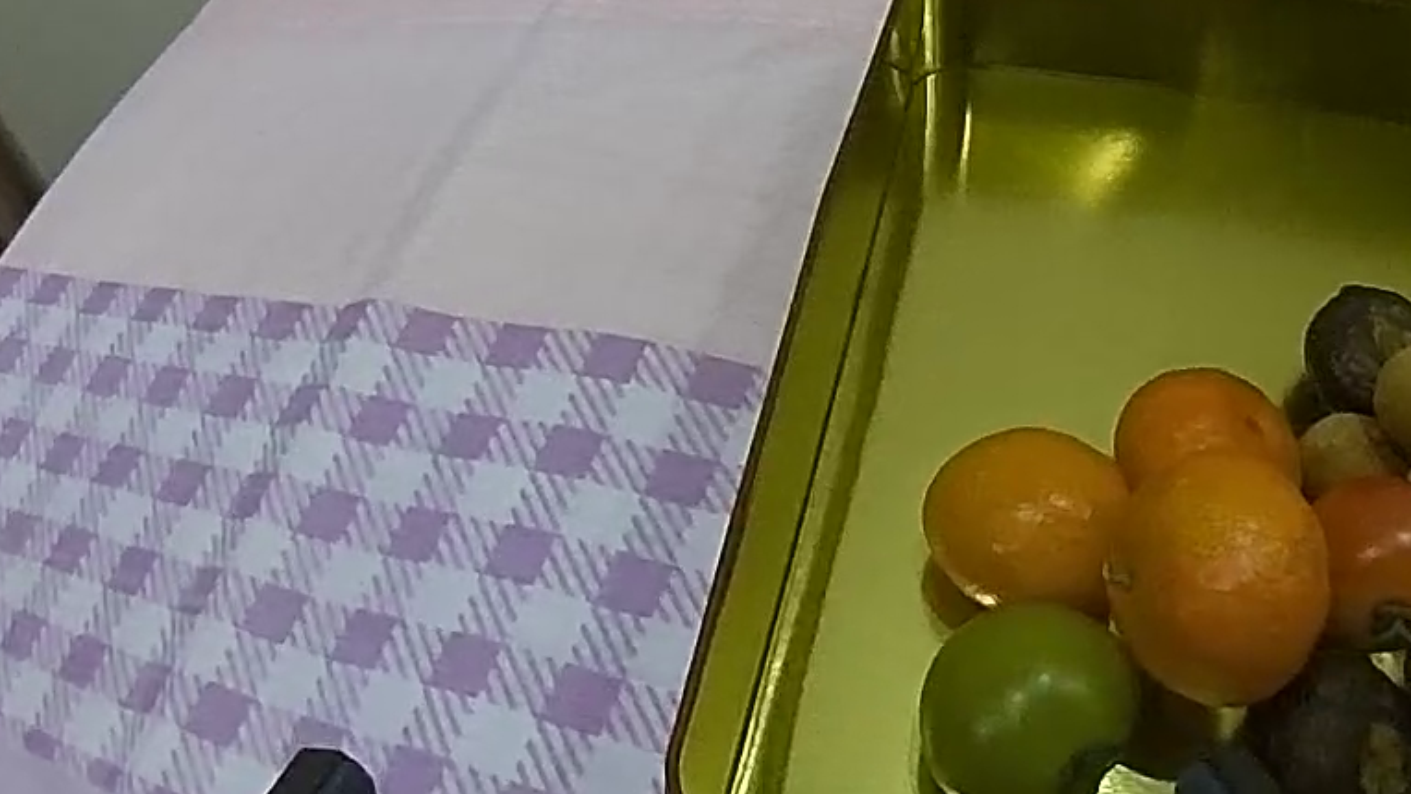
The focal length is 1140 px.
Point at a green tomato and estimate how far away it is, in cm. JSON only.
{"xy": [1033, 695], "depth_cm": 17.3}
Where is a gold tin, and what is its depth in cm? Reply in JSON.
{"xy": [1114, 161], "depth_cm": 28.0}
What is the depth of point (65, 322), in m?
0.301
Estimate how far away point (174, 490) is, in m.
0.259
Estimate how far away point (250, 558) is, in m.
0.244
